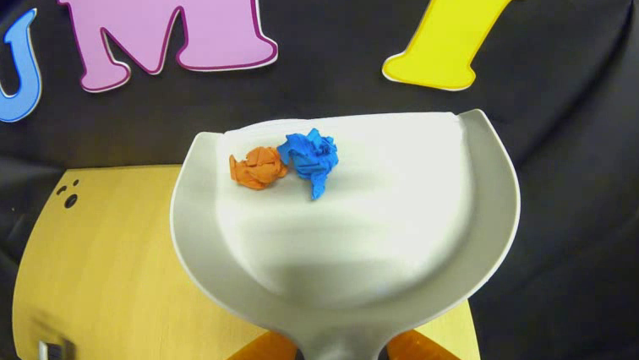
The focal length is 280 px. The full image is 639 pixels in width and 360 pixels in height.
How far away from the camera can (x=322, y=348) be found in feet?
0.323

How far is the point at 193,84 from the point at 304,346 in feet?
1.184

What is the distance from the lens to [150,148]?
45.2cm

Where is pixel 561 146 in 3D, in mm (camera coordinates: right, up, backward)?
(427, 81, -334)

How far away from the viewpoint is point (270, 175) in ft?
0.586

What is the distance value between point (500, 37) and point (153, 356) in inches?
26.10

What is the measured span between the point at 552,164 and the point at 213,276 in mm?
545

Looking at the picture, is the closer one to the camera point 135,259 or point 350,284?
point 350,284

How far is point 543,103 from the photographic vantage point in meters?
0.291

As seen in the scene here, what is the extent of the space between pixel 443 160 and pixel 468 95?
230 millimetres

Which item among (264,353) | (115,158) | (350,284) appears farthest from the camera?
(115,158)

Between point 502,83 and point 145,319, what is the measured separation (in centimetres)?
64.4

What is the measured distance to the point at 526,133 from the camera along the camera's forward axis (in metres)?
0.358

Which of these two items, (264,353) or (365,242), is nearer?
(264,353)

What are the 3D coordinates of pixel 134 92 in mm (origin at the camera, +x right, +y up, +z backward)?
(-280, 155, -318)

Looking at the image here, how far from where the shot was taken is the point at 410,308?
11.5 cm

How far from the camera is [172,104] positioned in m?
0.352

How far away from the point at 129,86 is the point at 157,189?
246 mm

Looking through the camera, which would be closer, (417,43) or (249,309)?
(249,309)

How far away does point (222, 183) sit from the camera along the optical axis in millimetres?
187

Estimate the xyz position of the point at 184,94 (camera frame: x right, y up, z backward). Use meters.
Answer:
(-0.193, 0.141, -0.335)

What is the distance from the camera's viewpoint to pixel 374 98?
343 millimetres

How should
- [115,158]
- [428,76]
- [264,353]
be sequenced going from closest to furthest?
[264,353], [428,76], [115,158]
